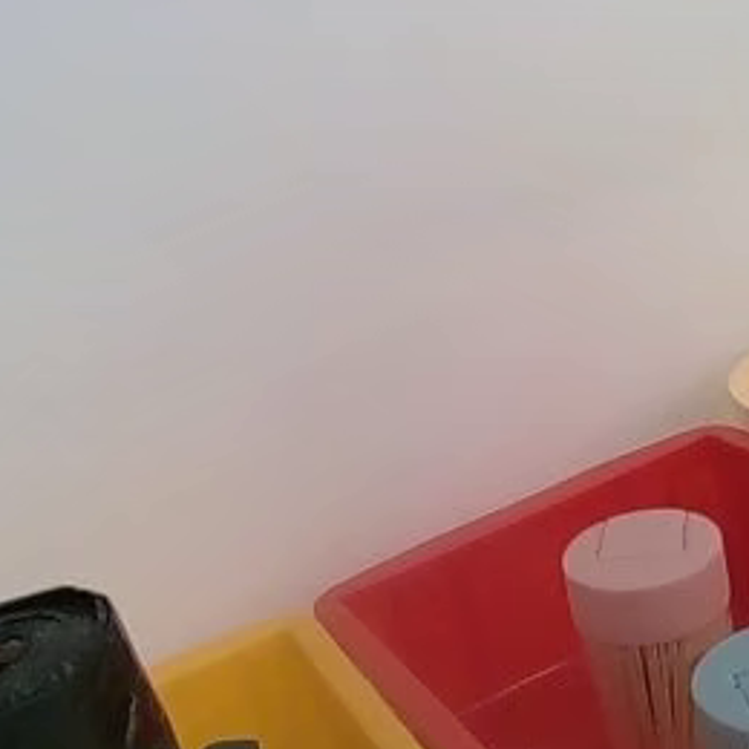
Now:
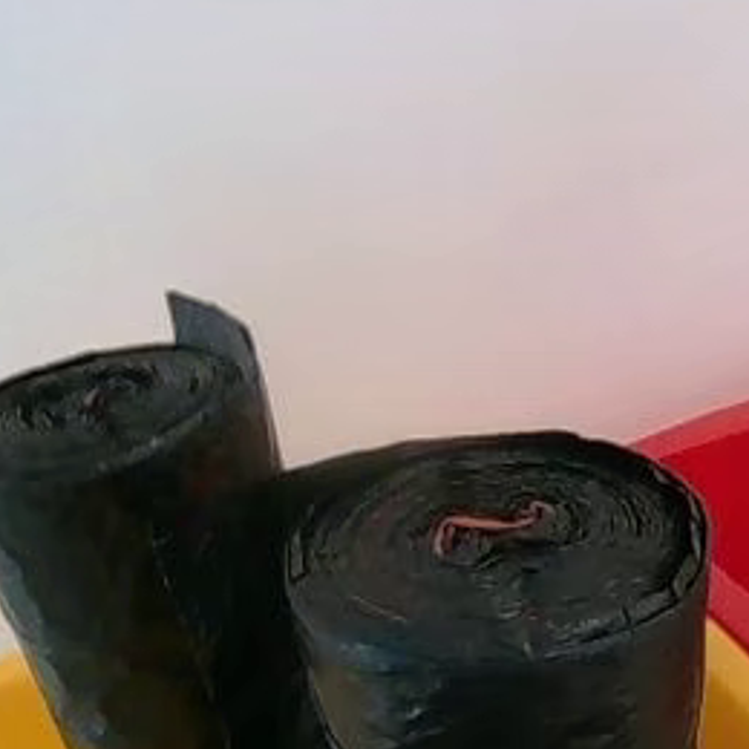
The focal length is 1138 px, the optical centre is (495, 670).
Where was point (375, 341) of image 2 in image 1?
[150, 516]
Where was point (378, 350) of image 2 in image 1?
[153, 523]
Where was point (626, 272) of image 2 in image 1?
[354, 437]
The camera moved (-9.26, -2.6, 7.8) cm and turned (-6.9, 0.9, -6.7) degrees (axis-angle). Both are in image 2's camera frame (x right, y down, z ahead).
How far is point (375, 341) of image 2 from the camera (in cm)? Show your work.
Match in image 1: (150, 516)
Lens distortion: small
With the camera's turn undone = (150, 516) rotated by (6.9, -0.9, 6.7) degrees = (150, 331)
Disparity in x = 150 − 375 = -225 px
Pixels from centre = 150 − 495 = -345 px
Depth = (focal length × move right − pixels from centre × move ahead) ÷ disparity = (1138 × (-9.26) − (-345) × 7.8) ÷ (-225) = (-10537.88 − (-2691)) ÷ (-225) = -7846.88 ÷ (-225) = 34.9 cm
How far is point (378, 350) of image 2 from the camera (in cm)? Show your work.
Match in image 1: (153, 523)
Lens distortion: small
With the camera's turn undone = (153, 523) rotated by (6.9, -0.9, 6.7) degrees = (153, 338)
Disparity in x = 153 − 378 = -225 px
Pixels from centre = 153 − 495 = -342 px
Depth = (focal length × move right − pixels from centre × move ahead) ÷ disparity = (1138 × (-9.26) − (-342) × 7.8) ÷ (-225) = (-10537.88 − (-2667.6)) ÷ (-225) = -7870.28 ÷ (-225) = 35.0 cm
